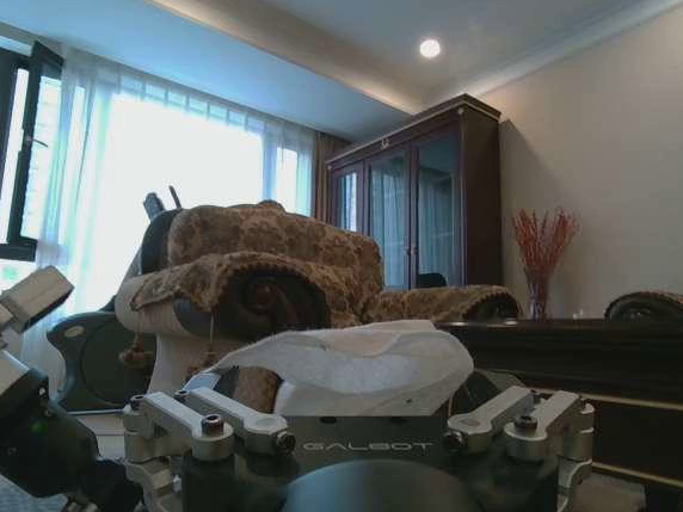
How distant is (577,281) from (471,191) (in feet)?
2.854

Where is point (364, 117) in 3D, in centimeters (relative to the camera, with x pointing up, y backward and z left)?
(120.9, -412.8, -19.8)

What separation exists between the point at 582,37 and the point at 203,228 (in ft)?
9.163

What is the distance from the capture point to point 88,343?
7.933 feet

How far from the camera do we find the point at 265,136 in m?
4.239

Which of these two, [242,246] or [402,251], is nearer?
[242,246]

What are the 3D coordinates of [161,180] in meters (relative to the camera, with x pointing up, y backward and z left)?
(0.589, -3.635, 1.411)

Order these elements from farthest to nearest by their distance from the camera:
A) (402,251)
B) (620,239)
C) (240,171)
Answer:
(240,171) > (402,251) > (620,239)

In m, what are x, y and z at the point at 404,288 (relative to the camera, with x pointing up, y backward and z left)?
(-0.239, -3.453, -0.455)

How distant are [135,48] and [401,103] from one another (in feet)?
6.786

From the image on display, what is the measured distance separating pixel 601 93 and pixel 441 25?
111.9 centimetres

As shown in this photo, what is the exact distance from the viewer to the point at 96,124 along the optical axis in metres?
3.382

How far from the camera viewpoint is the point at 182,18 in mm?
2850

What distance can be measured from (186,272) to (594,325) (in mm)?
871

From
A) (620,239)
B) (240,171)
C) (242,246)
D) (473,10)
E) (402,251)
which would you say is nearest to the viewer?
(242,246)

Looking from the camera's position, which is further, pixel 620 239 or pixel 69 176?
pixel 69 176

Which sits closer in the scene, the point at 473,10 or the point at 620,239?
the point at 620,239

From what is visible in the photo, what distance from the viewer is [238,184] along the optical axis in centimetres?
405.5

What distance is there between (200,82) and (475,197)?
7.561 feet

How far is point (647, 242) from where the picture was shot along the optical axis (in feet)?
8.513

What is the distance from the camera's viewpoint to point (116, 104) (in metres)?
3.498

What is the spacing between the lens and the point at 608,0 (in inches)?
114.80

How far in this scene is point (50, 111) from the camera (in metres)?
3.230
